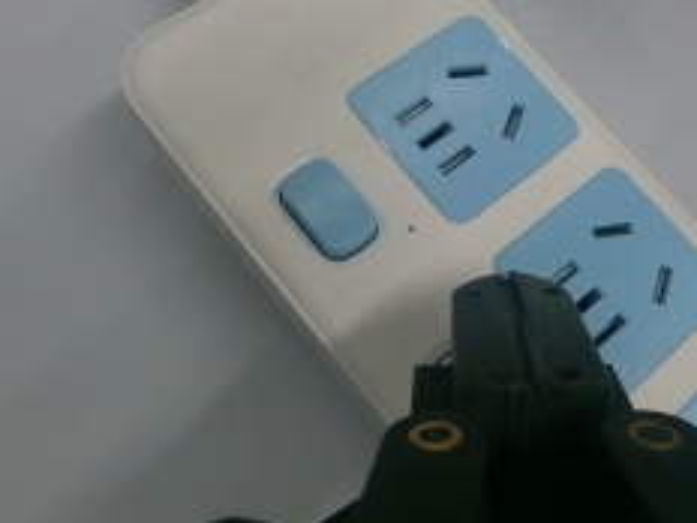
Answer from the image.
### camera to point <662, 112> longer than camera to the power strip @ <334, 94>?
Yes

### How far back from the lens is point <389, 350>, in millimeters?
Around 113 millimeters

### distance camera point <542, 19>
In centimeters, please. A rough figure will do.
Around 17 centimeters

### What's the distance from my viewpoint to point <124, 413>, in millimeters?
Around 138 millimeters

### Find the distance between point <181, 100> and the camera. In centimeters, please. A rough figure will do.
Around 13 centimeters

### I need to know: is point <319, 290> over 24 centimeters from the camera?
No

